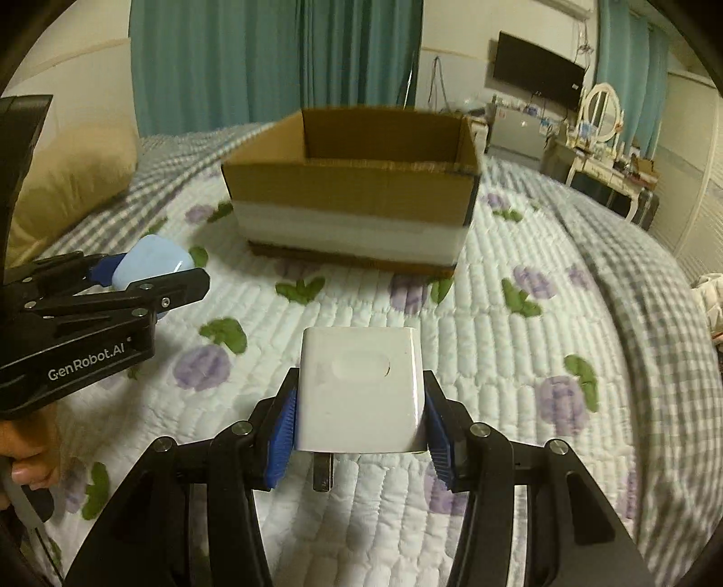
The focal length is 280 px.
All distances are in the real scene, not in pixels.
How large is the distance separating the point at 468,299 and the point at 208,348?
8.69 inches

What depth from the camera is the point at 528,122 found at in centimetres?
128.7

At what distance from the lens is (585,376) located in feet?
0.531

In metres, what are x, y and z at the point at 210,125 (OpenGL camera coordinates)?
(-0.764, 0.906, -1.051)

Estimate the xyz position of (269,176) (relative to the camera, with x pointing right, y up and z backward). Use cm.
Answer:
(-7.4, 10.2, -20.0)

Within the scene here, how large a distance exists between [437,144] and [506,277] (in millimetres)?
197

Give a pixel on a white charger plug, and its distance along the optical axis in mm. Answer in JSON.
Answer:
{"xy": [362, 391], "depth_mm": 97}

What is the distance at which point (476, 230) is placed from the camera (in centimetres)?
29.3

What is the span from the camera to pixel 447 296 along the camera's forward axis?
0.240m

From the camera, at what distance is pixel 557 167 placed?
152.6cm

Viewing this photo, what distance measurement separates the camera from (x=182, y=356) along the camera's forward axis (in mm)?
184

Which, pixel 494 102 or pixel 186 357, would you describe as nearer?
pixel 186 357

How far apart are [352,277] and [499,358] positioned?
0.491 feet

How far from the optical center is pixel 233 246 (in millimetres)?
272

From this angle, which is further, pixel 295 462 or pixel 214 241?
pixel 214 241

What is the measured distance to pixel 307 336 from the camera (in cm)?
10.9

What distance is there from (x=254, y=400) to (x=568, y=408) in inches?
8.87

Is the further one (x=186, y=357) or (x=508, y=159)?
(x=508, y=159)
